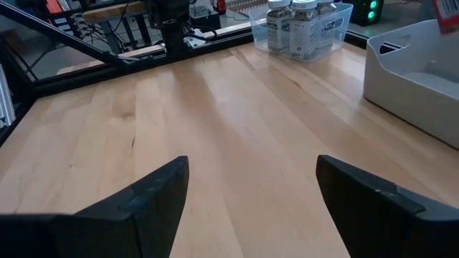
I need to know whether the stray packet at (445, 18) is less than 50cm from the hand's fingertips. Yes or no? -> yes
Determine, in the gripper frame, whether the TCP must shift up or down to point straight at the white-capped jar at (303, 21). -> up
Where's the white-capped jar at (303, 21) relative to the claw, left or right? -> right
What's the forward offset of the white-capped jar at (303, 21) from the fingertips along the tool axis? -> around 38.6cm
